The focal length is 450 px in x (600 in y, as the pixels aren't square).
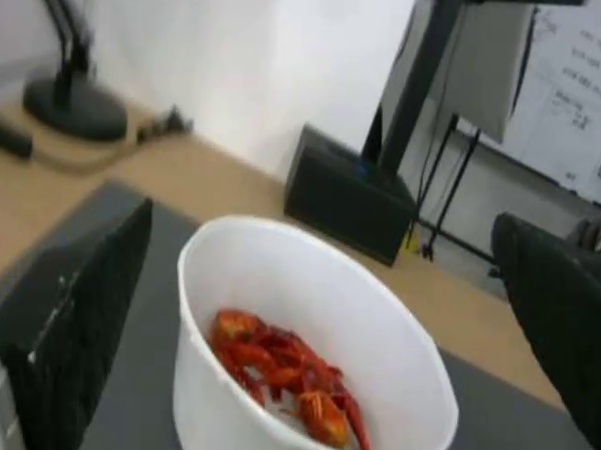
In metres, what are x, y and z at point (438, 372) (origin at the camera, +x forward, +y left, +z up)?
(0.366, -0.112, -0.090)

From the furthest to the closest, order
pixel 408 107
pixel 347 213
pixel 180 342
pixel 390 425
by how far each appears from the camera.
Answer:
pixel 408 107 > pixel 347 213 > pixel 390 425 > pixel 180 342

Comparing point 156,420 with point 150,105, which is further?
point 150,105

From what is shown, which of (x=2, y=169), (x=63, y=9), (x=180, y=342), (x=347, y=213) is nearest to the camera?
(x=180, y=342)

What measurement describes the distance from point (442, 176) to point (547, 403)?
2572 millimetres

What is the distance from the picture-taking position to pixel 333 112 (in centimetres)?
80.9

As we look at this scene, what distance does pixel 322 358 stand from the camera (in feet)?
1.442

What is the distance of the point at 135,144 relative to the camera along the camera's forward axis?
2.265 feet

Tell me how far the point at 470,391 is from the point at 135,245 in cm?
55.4

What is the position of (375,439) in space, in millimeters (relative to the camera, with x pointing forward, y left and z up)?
(388, -65, -140)

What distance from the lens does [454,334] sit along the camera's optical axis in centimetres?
68.5

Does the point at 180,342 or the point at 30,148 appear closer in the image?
the point at 180,342

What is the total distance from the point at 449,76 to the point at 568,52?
1.254 metres

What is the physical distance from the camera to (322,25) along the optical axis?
2.520 feet

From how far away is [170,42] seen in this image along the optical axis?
78.5 cm

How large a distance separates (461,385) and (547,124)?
8.954 ft

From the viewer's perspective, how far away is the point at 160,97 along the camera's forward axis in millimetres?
813

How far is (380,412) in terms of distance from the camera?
15.60 inches

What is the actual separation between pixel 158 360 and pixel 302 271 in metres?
0.151

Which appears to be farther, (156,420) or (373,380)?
(373,380)

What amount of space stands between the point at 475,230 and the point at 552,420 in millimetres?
2814

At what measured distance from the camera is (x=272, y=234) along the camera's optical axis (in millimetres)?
435

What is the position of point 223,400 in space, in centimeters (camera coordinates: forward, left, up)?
(27.2, 4.7, -8.0)
